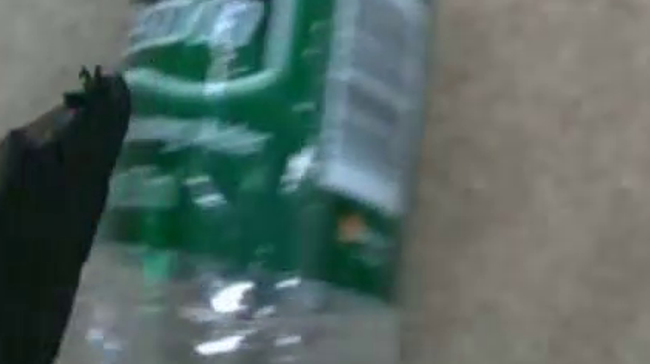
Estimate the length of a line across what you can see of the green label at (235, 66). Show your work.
Real span ≈ 5.9 cm
Opposite edges: (127, 52), (424, 93)
Span in pixels = sqrt((424 - 127)^2 + (93 - 52)^2) = 300 px
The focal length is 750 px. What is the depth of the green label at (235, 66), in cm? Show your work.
Distance = focal length * real span / span in pixels = 750 * 5.9 / 300 = 14.8 cm
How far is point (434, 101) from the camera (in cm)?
19.4
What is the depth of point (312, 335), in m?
0.137
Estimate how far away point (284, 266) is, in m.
0.134
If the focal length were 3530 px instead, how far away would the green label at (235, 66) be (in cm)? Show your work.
Distance = focal length * real span / span in pixels = 3530 * 5.9 / 300 = 69.4 cm
